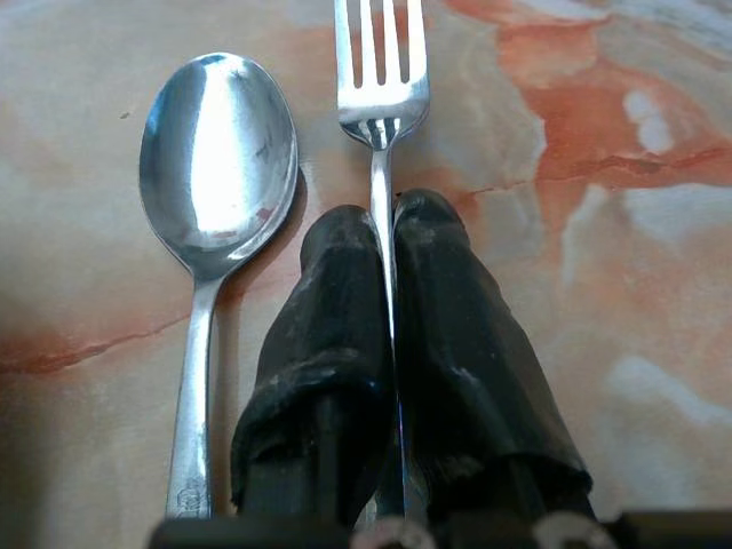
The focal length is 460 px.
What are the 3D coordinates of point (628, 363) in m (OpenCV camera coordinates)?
(0.058, 0.020, 0.097)

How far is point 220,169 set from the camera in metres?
0.11

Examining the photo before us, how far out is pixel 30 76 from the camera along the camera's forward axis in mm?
139

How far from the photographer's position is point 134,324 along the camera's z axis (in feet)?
0.33

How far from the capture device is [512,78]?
13.4 centimetres

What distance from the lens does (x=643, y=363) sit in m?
0.10

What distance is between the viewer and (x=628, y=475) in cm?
8.8

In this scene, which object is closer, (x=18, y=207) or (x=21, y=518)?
(x=21, y=518)

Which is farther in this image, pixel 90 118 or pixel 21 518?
pixel 90 118

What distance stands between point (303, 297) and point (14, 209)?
0.09 meters

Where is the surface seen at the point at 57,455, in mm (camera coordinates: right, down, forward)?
(-62, 37, 90)

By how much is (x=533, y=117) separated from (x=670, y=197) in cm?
4.2

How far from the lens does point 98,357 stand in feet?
0.32

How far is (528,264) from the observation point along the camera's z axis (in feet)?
0.35

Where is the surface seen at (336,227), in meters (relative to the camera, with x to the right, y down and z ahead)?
(-0.006, -0.010, 0.101)

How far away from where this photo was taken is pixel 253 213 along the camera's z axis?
0.346 ft

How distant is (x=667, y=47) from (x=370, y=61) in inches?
3.75

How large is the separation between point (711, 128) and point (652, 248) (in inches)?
1.80

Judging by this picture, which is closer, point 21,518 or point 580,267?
point 21,518

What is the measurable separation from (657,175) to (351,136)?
8.2 cm

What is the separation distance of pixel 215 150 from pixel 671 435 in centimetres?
11.8
